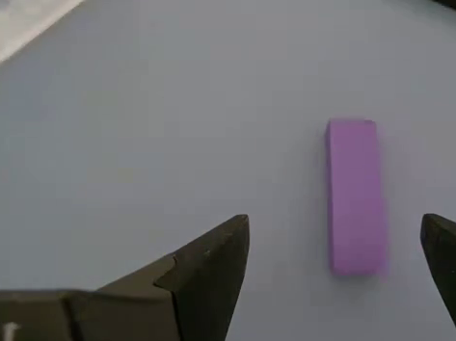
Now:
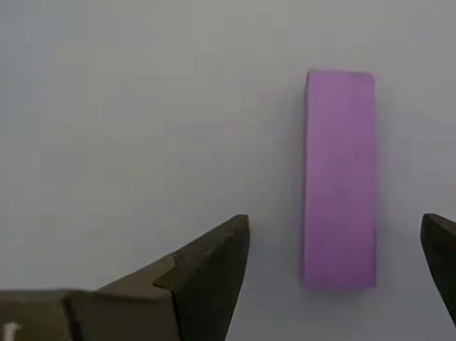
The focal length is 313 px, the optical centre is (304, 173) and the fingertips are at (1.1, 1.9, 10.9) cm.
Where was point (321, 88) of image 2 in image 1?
[341, 130]
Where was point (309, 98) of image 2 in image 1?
[331, 140]
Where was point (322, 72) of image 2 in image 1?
[340, 121]
